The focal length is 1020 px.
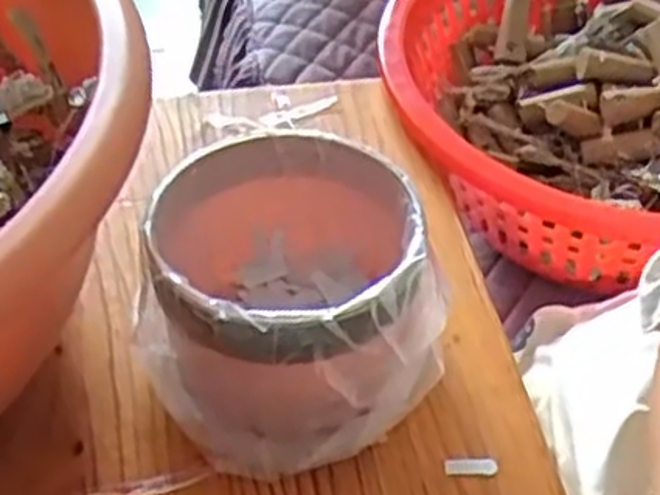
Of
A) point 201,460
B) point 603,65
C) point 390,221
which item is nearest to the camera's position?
point 201,460

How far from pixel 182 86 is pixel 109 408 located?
1.26 meters

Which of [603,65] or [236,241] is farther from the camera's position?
[603,65]

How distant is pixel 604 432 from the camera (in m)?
0.42

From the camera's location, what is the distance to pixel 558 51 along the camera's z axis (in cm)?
68.7

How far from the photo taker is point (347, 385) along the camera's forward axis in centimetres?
41.7

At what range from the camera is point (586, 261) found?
0.59 meters

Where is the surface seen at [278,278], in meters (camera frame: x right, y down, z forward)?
(-0.024, 0.015, 0.504)

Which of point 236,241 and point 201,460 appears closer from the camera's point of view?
point 201,460

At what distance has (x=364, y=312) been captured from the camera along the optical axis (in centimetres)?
39.7

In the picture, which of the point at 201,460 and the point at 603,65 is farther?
the point at 603,65

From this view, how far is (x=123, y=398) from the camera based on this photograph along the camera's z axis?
1.538 ft

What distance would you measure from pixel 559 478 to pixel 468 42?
36.9cm

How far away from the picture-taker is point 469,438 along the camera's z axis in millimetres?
452

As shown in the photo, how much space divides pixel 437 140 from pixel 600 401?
0.20 m

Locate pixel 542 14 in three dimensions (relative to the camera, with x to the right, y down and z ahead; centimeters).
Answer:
(15.9, -17.4, 74.9)

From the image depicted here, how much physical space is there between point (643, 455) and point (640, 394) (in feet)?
0.10

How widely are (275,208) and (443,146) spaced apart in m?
0.13

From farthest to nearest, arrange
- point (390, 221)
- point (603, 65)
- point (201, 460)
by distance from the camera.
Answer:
1. point (603, 65)
2. point (390, 221)
3. point (201, 460)

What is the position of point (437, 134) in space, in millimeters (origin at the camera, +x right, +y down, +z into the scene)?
(62, -66, 586)

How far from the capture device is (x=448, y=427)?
17.87 inches

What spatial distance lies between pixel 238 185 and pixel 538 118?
264mm

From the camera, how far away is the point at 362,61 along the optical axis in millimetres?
821
